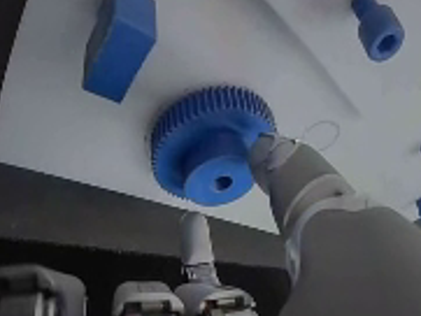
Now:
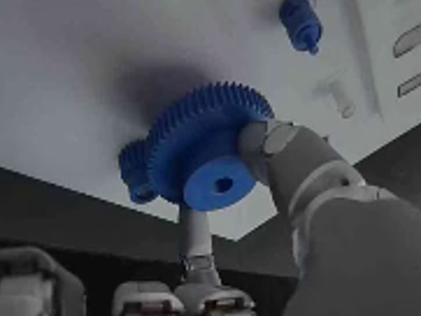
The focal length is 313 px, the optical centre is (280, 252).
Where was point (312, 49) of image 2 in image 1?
out of view
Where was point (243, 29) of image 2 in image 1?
[402, 157]
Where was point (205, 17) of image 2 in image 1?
[386, 156]
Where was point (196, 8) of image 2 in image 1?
[384, 154]
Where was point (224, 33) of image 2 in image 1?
[392, 161]
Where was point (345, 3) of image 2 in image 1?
out of view
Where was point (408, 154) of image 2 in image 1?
out of view
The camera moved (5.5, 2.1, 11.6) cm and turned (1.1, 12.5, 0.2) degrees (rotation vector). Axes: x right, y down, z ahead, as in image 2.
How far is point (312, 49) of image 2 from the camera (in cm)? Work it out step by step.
Same point in image 1: out of view, so can't triangulate
Depth by eye: about 11.2 cm
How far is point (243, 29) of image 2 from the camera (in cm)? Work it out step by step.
Same point in image 1: (402, 157)
Lens distortion: too large to triangulate
Depth by eye: about 11.4 cm
